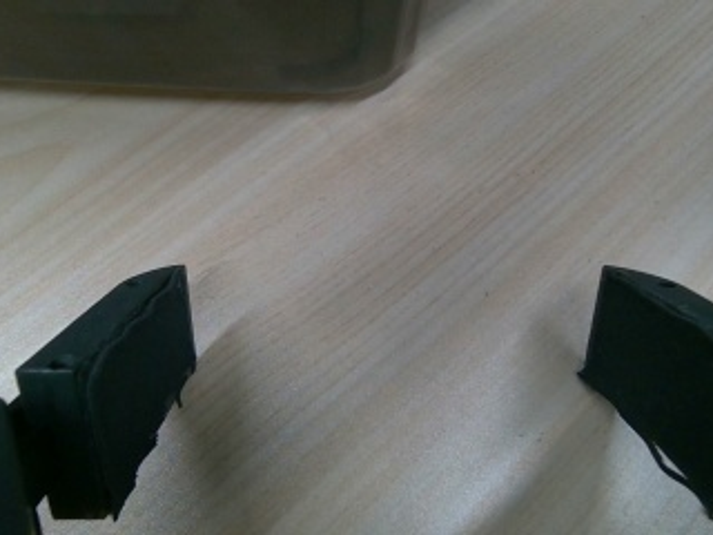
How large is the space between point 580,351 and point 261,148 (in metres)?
0.092

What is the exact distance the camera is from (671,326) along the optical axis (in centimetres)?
7.2

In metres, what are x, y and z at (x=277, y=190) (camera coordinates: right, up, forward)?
(-0.020, 0.020, 0.122)

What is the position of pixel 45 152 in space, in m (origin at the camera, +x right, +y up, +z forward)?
(-0.084, 0.031, 0.128)

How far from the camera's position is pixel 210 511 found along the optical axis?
88 mm

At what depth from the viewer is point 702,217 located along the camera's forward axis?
119mm

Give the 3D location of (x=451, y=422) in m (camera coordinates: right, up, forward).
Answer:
(0.019, -0.031, 0.096)

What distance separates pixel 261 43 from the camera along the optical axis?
0.451 feet

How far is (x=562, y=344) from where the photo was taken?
104 millimetres

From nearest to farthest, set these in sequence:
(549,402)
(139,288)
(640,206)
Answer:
(139,288), (549,402), (640,206)

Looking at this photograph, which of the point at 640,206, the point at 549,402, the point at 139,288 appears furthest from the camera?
the point at 640,206

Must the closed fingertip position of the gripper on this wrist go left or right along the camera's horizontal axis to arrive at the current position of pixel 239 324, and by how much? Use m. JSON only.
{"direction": "left", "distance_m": 0.034}

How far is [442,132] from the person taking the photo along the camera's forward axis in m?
0.131

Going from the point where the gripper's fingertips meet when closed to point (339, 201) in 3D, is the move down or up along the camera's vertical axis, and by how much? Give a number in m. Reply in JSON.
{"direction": "up", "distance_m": 0.023}

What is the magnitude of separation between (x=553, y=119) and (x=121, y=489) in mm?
131

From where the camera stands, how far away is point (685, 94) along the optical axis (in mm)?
138

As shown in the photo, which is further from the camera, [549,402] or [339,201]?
[339,201]

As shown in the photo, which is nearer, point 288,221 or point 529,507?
point 529,507

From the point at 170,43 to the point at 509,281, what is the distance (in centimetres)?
11.3

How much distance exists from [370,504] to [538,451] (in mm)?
34

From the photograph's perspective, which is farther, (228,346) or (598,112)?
(598,112)

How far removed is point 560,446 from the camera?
9.4 centimetres

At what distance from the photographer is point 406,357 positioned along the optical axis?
0.336 ft

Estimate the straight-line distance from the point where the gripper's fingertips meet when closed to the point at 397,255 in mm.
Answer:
9

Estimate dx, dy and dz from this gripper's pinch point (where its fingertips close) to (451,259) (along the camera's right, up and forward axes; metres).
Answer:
(0.014, 0.008, 0.000)

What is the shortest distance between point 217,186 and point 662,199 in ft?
0.368

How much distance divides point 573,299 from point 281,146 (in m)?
0.082
